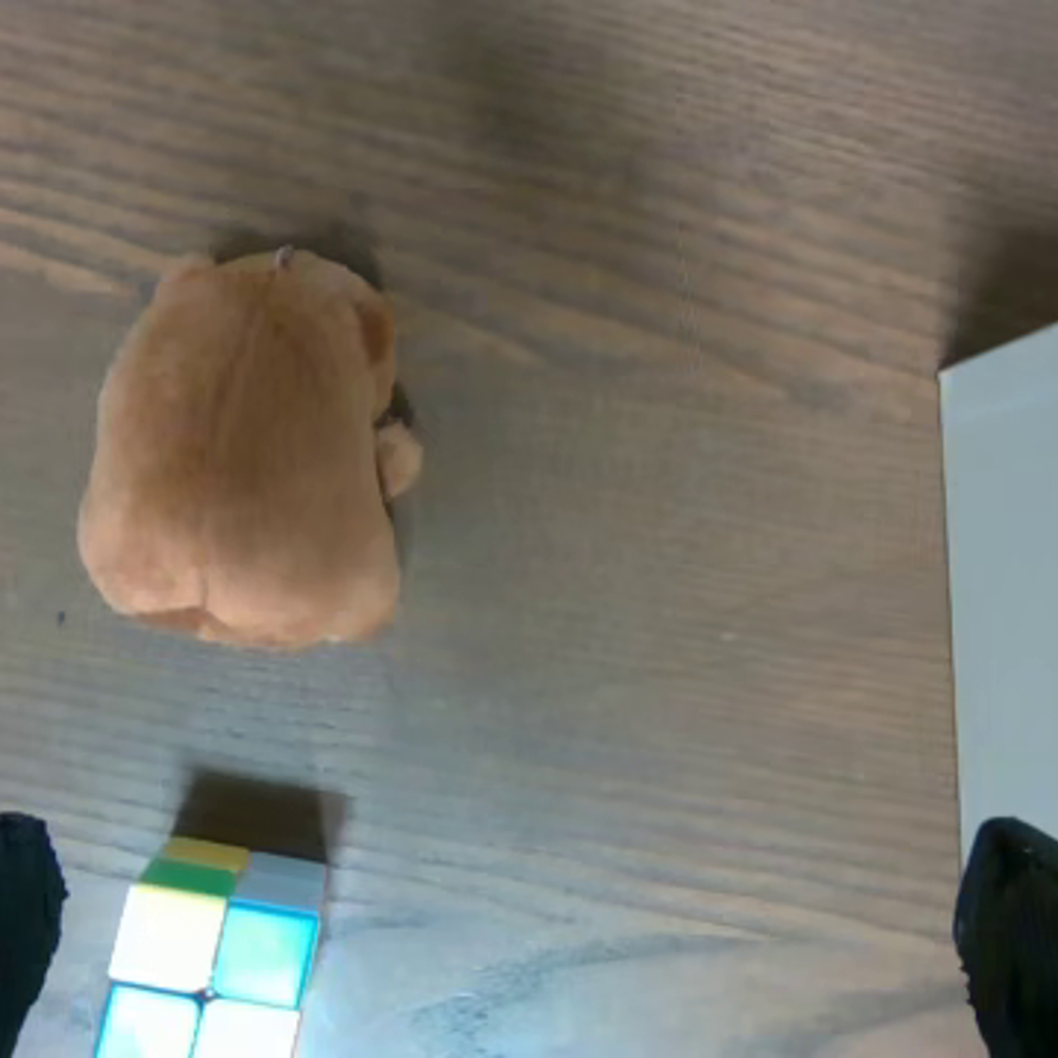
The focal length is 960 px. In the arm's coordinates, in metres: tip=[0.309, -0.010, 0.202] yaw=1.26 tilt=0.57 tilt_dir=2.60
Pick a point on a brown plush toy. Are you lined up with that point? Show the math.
Brown plush toy: at (236, 539)
Where the gripper would land: (395, 700)
Gap right in the picture ≈ -0.041 m
Gap up in the picture ≈ 0.043 m
Picture right, in the arm's axes = (cos(yaw), sin(yaw)) = (cos(1.26), sin(1.26)) = (0.306, 0.952)
Picture up, in the arm's axes = (-sin(yaw), cos(yaw)) = (-0.952, 0.306)
Move = gap right × picture right + gap up × picture up = -0.041 × (0.306, 0.952) + 0.043 × (-0.952, 0.306) = (-0.053, -0.026) m
Target = tip + move = (0.309, -0.010) + (-0.053, -0.026) = (0.256, -0.036) m
Distance to move = √((-0.053)² + (-0.026)²) = 0.059 m
Lined up (within 0.02 m)? 0.059 ≥ 0.02, so no
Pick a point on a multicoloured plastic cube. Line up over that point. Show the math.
Multicoloured plastic cube: at (216, 938)
Where the gripper would land: (395, 700)
Gap right in the picture ≈ -0.048 m
Gap up in the picture ≈ -0.060 m
Picture right, in the arm's axes = (cos(yaw), sin(yaw)) = (cos(1.26), sin(1.26)) = (0.306, 0.952)
Picture up, in the arm's axes = (-sin(yaw), cos(yaw)) = (-0.952, 0.306)
Move = gap right × picture right + gap up × picture up = -0.048 × (0.306, 0.952) + (-0.060) × (-0.952, 0.306) = (0.042, -0.064) m
Target = tip + move = (0.309, -0.010) + (0.042, -0.064) = (0.351, -0.074) m
Distance to move = √(0.042² + (-0.064)²) = 0.077 m
Lined up already (within 0.02 m)? 0.077 ≥ 0.02, so no
